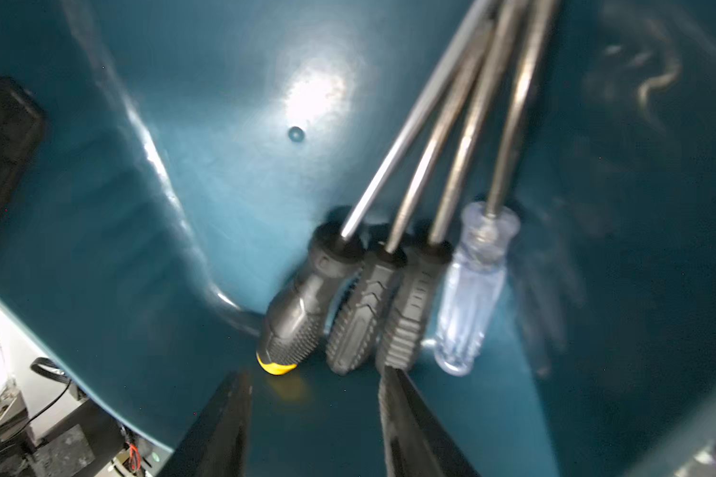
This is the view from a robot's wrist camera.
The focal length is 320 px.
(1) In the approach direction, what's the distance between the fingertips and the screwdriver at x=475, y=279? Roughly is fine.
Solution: about 0.03 m
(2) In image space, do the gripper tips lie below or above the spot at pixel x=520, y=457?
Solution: above
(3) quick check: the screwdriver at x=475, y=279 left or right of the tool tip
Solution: right
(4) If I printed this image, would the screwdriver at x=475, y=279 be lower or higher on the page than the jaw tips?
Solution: higher
